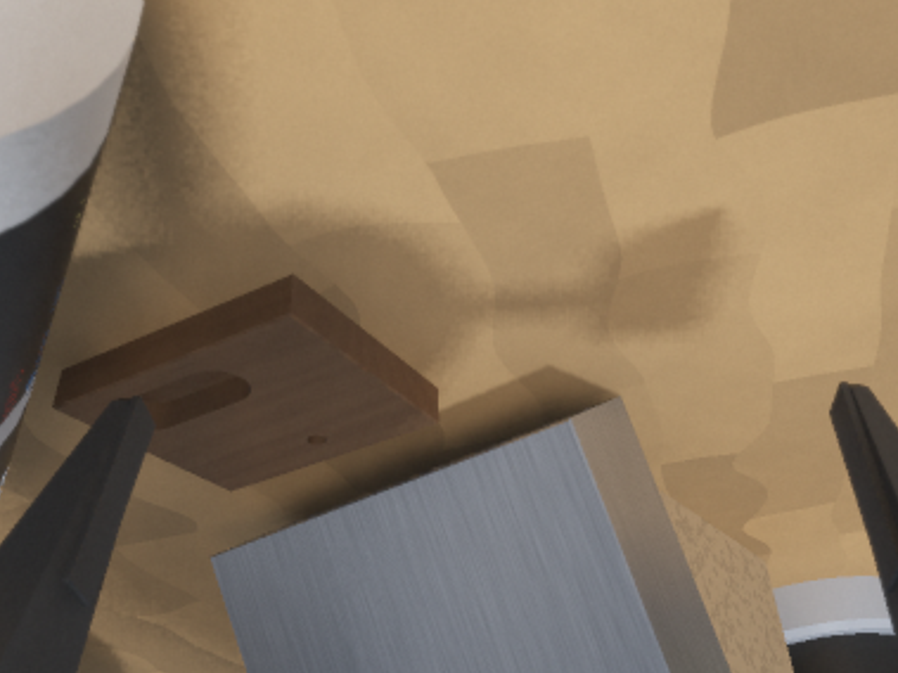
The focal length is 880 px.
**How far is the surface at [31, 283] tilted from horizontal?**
63°

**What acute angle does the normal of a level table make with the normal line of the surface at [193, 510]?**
0°

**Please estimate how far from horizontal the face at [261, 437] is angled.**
0°

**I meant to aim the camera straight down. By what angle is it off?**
57°

